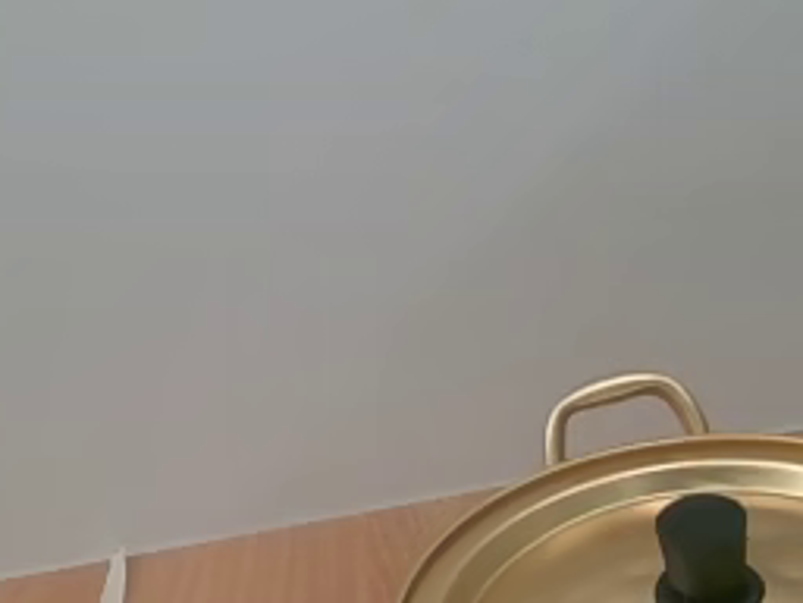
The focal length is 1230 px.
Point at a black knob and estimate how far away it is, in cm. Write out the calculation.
Position in the image: (697, 551)
Endpoints: (663, 563), (748, 563)
Apparent span = 748 − 663 = 85 px
Actual span ≈ 2.1 cm
Distance = focal length × actual span / apparent span = 1230 × 2.1 / 85 = 30.4 cm
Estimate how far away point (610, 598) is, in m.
0.327
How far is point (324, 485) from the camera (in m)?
0.530
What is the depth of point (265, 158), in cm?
46.0
